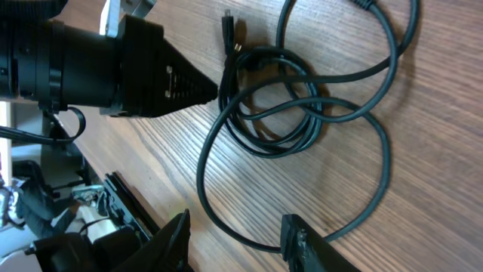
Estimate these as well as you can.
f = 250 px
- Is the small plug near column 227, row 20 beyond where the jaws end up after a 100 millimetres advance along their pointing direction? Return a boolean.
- True
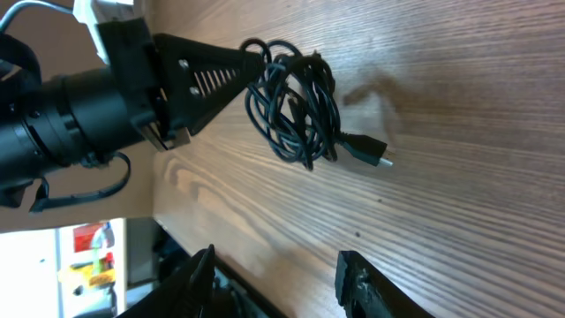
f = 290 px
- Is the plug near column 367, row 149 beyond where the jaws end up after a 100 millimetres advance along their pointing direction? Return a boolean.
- True
